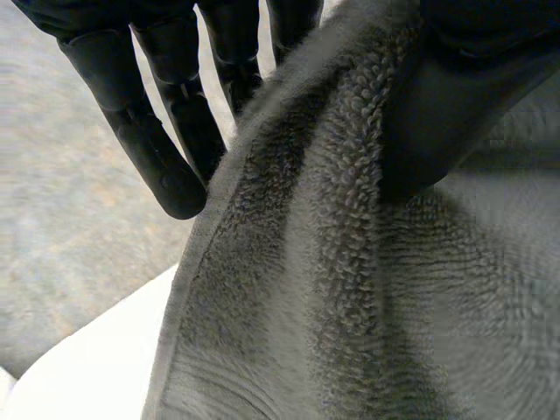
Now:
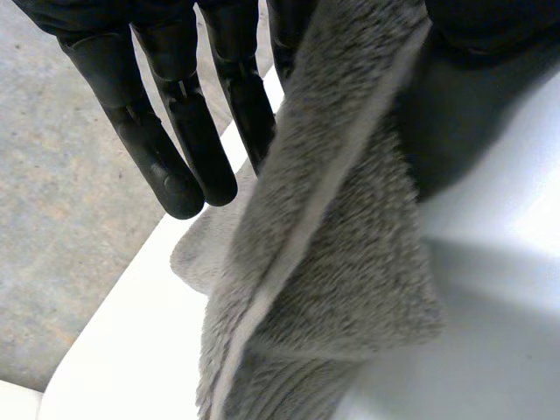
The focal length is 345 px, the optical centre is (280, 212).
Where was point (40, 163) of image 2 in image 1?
[116, 147]
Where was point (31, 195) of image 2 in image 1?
[92, 175]
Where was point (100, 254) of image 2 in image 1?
[132, 256]
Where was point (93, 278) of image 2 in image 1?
[115, 278]
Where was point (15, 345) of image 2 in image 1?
[11, 318]
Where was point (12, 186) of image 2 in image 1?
[81, 160]
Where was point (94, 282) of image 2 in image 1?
[115, 282]
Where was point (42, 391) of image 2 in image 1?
[17, 378]
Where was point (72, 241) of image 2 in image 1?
[111, 234]
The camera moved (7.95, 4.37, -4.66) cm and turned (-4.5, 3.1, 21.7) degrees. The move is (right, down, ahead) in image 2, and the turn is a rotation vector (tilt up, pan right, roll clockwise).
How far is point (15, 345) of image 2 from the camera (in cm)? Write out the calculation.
In image 1: (11, 318)
Lens distortion: small
Without the rotation = (11, 318) rotated by (4.5, -3.1, -21.7) degrees = (44, 388)
Shift in y = 388 - 345 = 43 px
Pixels from centre = 388 - 212 = 176 px
Depth = (focal length * move down - pixels from centre * move ahead) / shift = (345 * 4.37 - 176 * (-4.66)) / 43 = (1507.65 - (-820.16)) / 43 = 2327.81 / 43 = 54.1 cm
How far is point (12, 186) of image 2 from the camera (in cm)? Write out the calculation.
In image 1: (81, 160)
Lens distortion: small
Without the rotation = (81, 160) rotated by (4.5, -3.1, -21.7) degrees = (44, 215)
Shift in x = 44 - 12 = 32 px
Pixels from centre = 44 - 280 = -236 px
Depth = (focal length * move right - pixels from centre * move ahead) / shift = (345 * 7.95 - (-236) * (-4.66)) / 32 = (2742.75 - 1099.76) / 32 = 1642.99 / 32 = 51.3 cm
